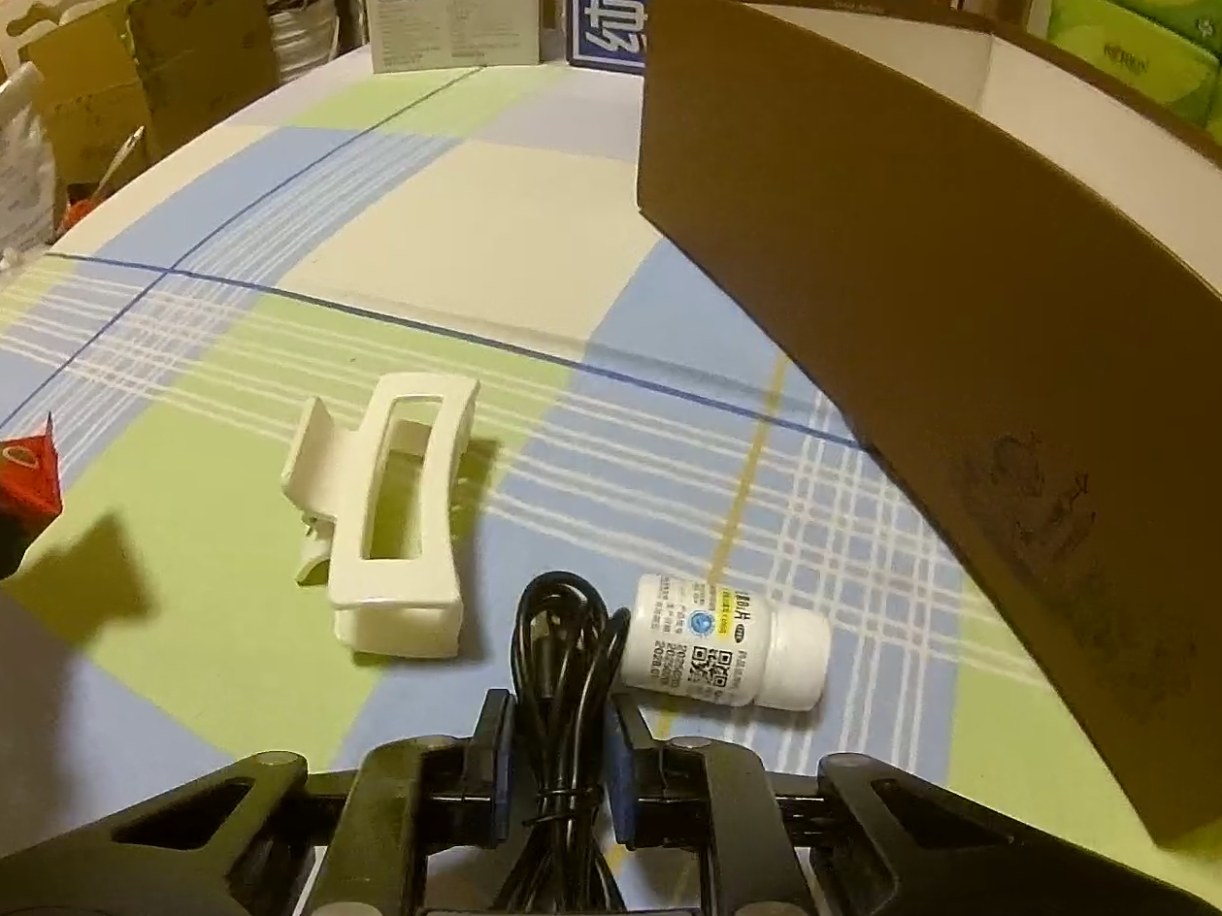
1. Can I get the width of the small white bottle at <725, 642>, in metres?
Probably around 0.028 m.
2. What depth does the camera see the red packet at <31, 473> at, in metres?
I'd say 0.154 m.
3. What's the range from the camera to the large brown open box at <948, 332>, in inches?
7.0 in, roughly.
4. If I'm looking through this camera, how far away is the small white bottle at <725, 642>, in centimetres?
15.8 cm, roughly.
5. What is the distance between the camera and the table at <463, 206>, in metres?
It's 0.334 m away.
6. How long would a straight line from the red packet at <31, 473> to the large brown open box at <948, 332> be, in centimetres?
Somewhere around 25.3 cm.
